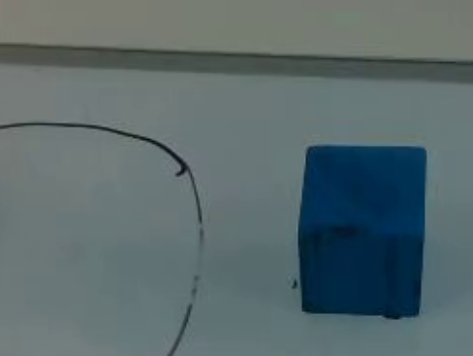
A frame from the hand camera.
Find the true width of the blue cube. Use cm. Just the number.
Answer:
4.7
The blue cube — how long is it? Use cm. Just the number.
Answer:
6.7
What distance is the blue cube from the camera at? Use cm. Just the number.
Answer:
43.6
